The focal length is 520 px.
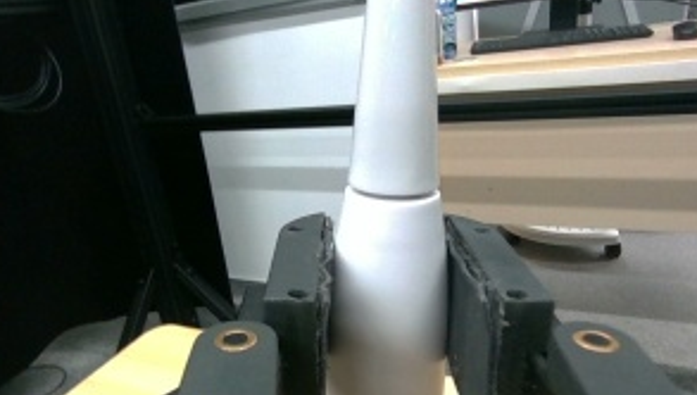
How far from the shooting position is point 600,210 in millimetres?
1215

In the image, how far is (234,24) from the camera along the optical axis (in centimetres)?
139.1

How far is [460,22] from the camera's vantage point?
1617 mm

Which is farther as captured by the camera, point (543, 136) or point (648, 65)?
point (543, 136)

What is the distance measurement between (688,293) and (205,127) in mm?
1361

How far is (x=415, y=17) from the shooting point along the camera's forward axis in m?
0.085

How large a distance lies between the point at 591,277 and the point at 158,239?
1287mm

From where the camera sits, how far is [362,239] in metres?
0.090

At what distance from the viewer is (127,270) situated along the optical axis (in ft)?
5.276

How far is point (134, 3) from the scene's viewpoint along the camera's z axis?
129.8 centimetres

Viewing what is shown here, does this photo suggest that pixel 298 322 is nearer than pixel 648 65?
Yes

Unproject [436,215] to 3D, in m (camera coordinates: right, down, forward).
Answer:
(0.016, 0.003, 0.092)

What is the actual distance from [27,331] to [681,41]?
5.652 ft

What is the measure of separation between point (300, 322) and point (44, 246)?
60.22 inches

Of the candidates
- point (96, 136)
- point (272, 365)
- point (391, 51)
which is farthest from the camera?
point (96, 136)

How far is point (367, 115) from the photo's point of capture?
89 millimetres

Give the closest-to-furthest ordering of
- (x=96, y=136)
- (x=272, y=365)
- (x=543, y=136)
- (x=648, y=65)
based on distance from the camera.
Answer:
(x=272, y=365) → (x=648, y=65) → (x=543, y=136) → (x=96, y=136)

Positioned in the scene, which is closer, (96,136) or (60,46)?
(60,46)

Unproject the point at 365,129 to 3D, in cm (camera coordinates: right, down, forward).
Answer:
(0.3, -1.2, 9.0)

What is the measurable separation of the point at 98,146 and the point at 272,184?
1.667ft

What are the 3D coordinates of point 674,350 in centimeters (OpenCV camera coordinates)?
(77.5, 36.6, 121.9)

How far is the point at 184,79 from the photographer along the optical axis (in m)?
1.329

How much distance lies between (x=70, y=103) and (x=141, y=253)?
1.488ft
